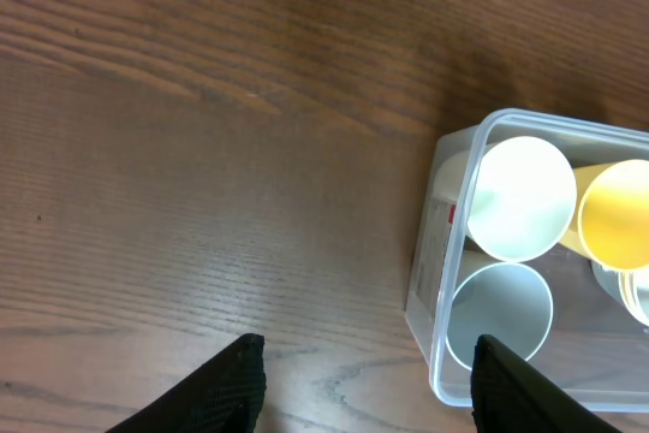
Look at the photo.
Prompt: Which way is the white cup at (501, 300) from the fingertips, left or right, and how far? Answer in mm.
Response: 106 millimeters to the right

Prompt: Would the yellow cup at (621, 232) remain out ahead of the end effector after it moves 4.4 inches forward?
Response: Yes

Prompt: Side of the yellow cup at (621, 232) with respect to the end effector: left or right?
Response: Right

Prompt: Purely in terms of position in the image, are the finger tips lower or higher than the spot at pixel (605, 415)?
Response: Higher

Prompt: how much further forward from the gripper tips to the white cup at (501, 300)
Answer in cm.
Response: 16.8 centimeters

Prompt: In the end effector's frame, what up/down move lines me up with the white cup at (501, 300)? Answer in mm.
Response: 115 millimeters down

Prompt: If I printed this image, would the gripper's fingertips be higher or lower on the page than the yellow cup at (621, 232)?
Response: Lower

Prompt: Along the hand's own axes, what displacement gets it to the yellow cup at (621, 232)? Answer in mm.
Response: 187 millimeters to the right, 61 millimeters down and 176 millimeters forward

